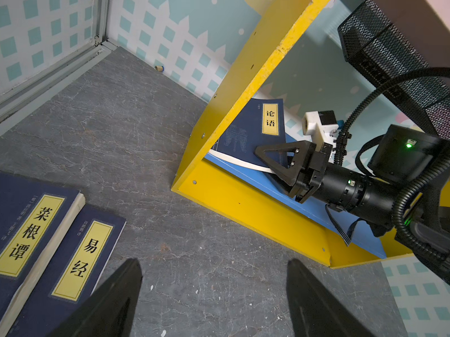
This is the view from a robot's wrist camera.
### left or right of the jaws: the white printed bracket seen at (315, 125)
Right.

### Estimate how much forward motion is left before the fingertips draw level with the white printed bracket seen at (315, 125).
About 24.4 centimetres.

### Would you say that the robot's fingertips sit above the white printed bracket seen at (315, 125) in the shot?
No.

